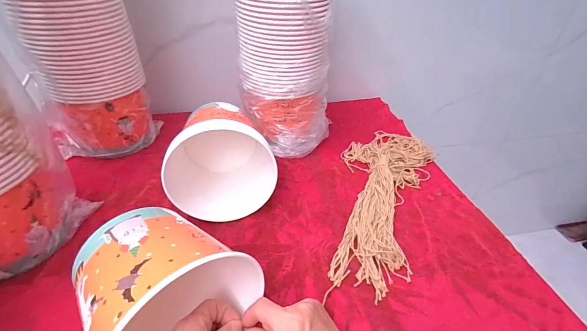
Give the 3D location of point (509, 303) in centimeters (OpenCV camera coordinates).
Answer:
(28.4, 18.0, 38.8)

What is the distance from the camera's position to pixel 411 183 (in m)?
0.560

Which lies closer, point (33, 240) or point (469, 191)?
point (33, 240)

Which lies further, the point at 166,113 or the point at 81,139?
the point at 166,113

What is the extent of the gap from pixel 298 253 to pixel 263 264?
0.177 ft

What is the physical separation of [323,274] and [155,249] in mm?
233

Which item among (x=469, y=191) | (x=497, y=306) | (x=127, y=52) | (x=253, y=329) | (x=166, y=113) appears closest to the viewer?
(x=253, y=329)

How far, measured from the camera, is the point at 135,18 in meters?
0.663

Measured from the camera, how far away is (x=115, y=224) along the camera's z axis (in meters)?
0.310

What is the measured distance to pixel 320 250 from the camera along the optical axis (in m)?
0.445

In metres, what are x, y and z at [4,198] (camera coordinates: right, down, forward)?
(-0.347, 0.040, 0.354)

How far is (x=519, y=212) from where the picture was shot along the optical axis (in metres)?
1.456

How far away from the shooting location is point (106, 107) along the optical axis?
54.7cm

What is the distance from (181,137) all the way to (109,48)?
25.8cm

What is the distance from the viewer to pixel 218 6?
68.1 cm

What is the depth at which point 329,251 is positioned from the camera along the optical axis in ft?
1.459

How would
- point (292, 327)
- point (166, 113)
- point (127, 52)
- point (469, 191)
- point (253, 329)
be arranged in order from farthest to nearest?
point (469, 191), point (166, 113), point (127, 52), point (253, 329), point (292, 327)

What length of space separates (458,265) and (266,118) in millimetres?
412

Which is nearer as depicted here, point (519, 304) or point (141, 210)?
point (141, 210)

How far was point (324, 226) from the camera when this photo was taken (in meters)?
0.484

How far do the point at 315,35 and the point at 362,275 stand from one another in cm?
38.5

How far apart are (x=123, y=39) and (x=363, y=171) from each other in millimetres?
516

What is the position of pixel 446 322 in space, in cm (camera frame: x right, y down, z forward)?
(19.1, 19.5, 36.7)
